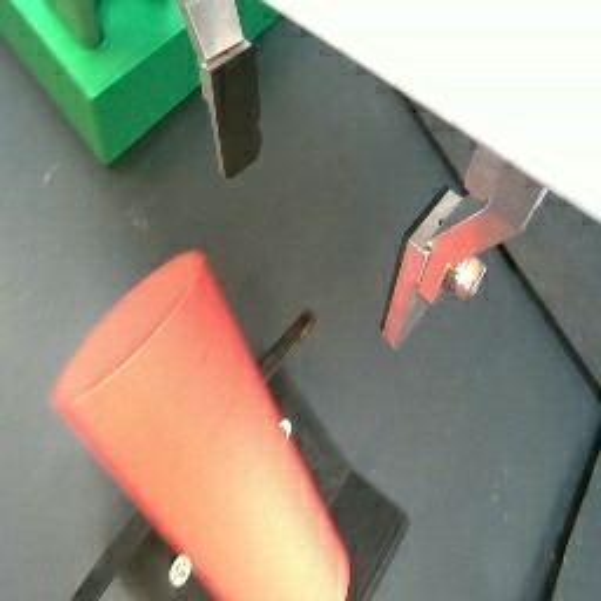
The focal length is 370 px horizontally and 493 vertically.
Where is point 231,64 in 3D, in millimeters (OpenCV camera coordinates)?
(-23, -65, 134)

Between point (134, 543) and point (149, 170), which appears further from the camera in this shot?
point (149, 170)

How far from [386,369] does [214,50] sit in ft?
0.63

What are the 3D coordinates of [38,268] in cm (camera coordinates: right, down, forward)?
(-14.5, -1.3, 20.6)

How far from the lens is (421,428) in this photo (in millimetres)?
259

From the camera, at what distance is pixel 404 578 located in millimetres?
231

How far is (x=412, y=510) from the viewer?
0.24 m

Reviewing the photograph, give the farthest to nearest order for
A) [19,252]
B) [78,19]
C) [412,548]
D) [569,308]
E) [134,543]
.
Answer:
[569,308]
[412,548]
[19,252]
[78,19]
[134,543]

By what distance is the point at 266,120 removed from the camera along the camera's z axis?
277 mm

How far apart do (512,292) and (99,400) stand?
32.8cm

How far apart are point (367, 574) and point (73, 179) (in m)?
0.24

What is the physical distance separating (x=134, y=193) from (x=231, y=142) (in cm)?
11.2

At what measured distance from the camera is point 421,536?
24.1cm

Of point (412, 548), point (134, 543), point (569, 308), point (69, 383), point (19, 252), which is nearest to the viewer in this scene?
point (69, 383)

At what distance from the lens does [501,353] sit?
297mm

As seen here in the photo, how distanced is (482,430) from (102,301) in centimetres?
27.2

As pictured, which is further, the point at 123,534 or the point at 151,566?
the point at 151,566

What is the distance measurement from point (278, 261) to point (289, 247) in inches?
0.49

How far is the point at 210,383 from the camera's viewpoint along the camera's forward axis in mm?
114

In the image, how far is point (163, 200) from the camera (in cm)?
23.8

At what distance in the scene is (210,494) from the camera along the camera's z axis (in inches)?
4.76

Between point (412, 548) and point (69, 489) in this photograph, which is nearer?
point (69, 489)

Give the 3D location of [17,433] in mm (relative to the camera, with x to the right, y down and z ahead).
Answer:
(-142, 51, 186)
